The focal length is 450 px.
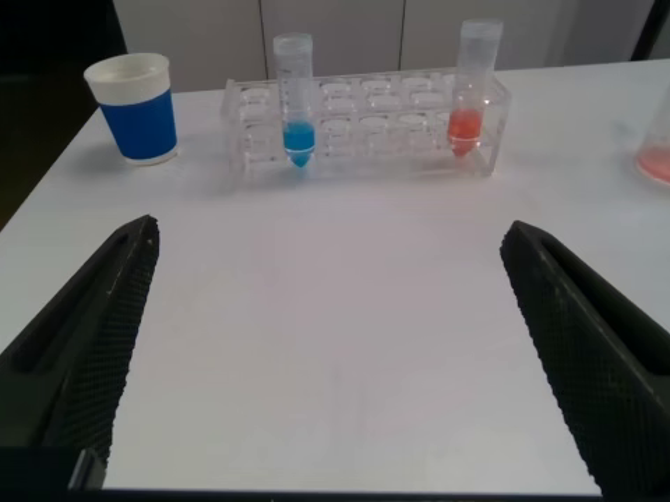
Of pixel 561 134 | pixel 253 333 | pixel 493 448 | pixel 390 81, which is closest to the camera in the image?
pixel 493 448

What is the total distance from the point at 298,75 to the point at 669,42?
1744mm

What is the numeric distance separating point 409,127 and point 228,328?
236mm

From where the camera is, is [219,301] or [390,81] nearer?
[219,301]

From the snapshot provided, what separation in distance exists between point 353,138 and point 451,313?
181 millimetres

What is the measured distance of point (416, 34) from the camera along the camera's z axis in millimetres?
1294

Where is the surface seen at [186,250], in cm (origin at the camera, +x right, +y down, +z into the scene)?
(-11.8, -0.1, 34.8)

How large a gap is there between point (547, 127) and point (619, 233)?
17.1 centimetres

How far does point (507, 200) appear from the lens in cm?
39.7

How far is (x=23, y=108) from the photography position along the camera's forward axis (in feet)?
7.961

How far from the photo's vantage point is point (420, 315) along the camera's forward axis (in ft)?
0.985

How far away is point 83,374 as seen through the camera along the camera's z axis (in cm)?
7.2

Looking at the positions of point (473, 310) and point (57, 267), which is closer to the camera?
point (473, 310)

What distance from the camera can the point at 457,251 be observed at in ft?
1.138

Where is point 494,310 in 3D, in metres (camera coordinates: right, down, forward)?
(0.102, 0.038, 0.304)

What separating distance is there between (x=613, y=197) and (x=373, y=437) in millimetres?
301

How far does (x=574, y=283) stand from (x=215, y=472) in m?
0.195

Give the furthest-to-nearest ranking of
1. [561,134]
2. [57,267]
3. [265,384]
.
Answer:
[561,134] → [57,267] → [265,384]

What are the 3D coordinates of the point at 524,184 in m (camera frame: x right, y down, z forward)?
(0.164, -0.058, 0.413)

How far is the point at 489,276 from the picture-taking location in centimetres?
32.8

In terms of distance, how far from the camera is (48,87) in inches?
104.22

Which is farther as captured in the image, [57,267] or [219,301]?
[57,267]

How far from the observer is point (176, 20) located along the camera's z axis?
109.6cm
